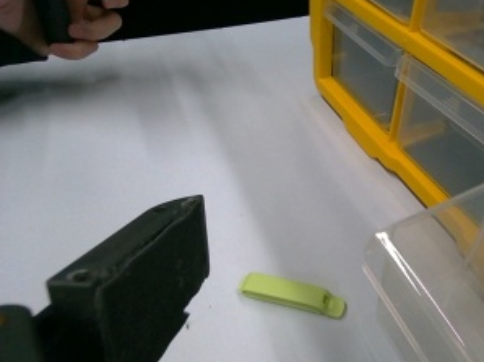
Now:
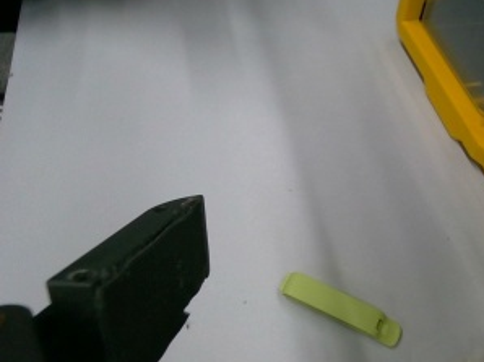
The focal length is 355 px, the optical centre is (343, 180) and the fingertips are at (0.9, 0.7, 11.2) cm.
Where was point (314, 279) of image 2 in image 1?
[267, 275]
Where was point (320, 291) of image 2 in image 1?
[273, 283]
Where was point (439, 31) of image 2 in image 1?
[348, 82]
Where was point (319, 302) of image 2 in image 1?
[273, 291]
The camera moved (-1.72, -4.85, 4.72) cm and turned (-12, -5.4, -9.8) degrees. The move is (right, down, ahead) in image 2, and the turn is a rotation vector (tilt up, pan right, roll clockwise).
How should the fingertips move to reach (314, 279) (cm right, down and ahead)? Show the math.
In image 1: (267, 275)
Lens distortion: small
Corrected for the turn = (267, 275) rotated by (12, 5.4, 9.8) degrees = (295, 187)
Parallax in y = 187 - 279 = -92 px
Pixels from centre = 187 - 180 = 7 px
Depth = (focal length * move down - pixels from centre * move ahead) / parallax = (355 * (-4.85) - 7 * 4.72) / (-92) = (-1721.75 - 33.04) / (-92) = -1754.79 / (-92) = 19.1 cm
Right of the camera = (x - centre x) * depth / focal length = (314 - 343) * 19.1 / 355 = -1.6 cm
Down from the camera = (y - centre y) * depth / focal length = (279 - 180) * 19.1 / 355 = 5.3 cm
From the fingertips = (right, down, depth) - fingertips = (-1.6, 5.3, 19.1) - (0.9, 0.7, 11.2) = (-2.5, 4.6, 7.9) cm
Is that point where the fingertips would close? no
